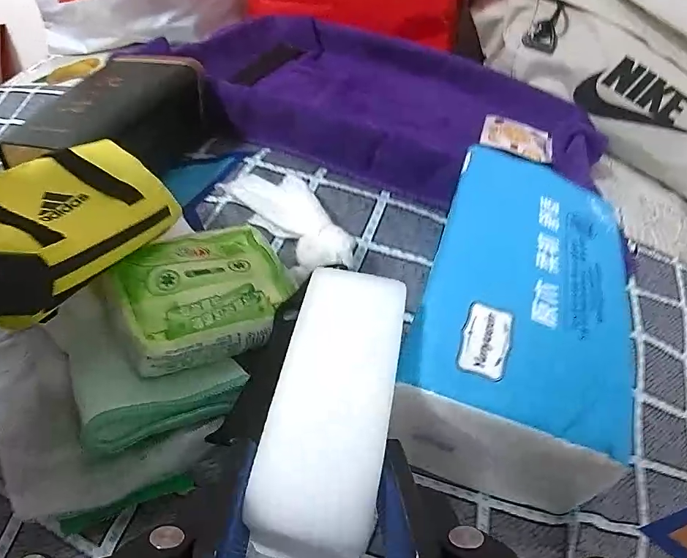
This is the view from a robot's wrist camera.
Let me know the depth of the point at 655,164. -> 36.3 centimetres.
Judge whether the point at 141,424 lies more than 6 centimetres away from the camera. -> Yes.
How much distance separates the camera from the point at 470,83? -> 39.2 centimetres.
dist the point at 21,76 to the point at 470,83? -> 51.1 centimetres.
